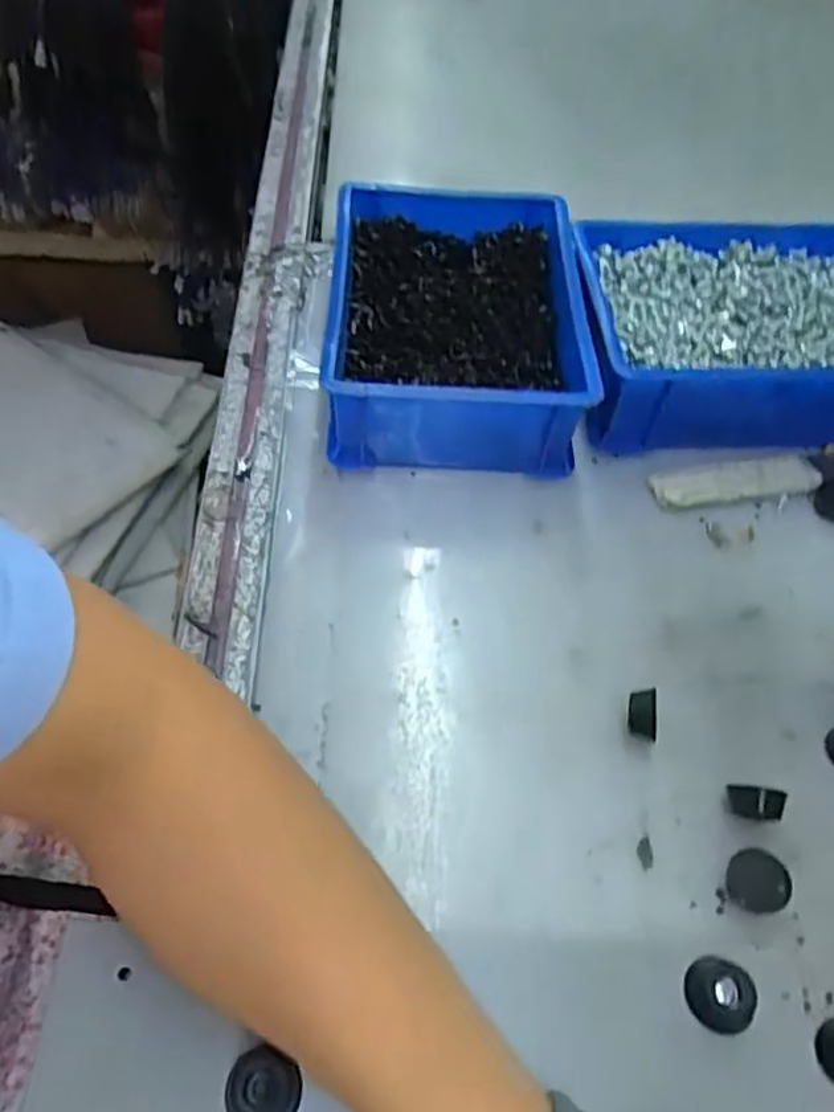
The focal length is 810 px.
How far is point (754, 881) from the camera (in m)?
0.324
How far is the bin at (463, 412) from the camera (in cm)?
48.9
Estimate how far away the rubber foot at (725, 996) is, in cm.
29.6
